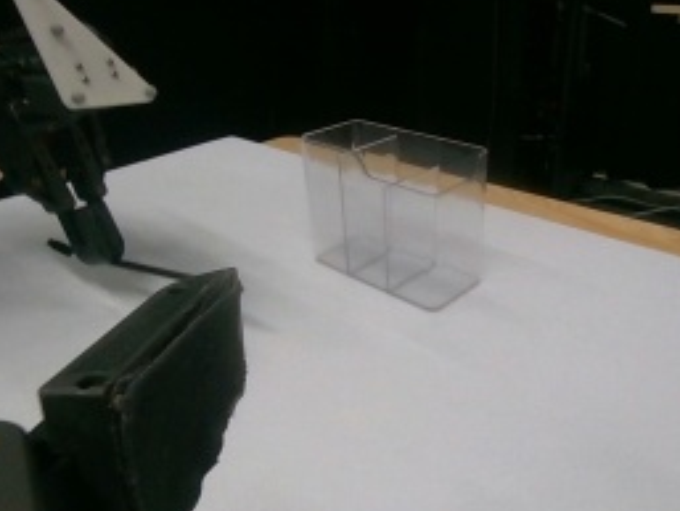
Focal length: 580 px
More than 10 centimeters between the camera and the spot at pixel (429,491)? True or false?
True
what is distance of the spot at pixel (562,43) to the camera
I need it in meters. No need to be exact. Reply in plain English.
The spot at pixel (562,43) is at a depth of 1.56 meters.
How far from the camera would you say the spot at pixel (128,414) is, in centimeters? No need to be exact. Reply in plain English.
In camera coordinates, the spot at pixel (128,414) has a depth of 7 centimeters.
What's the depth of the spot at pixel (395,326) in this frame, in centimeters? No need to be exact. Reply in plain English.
From the lens, the spot at pixel (395,326) is about 38 centimeters away.
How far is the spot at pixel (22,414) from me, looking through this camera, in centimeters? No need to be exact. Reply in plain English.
The spot at pixel (22,414) lies at roughly 34 centimeters from the camera.
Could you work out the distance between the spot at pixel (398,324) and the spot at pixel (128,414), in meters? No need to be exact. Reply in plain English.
In the real scene, the spot at pixel (398,324) and the spot at pixel (128,414) are separated by 0.32 meters, point to point.
